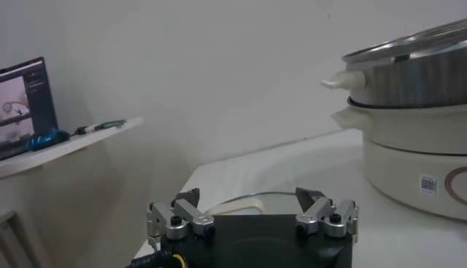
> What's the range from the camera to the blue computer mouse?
49.5cm or so.
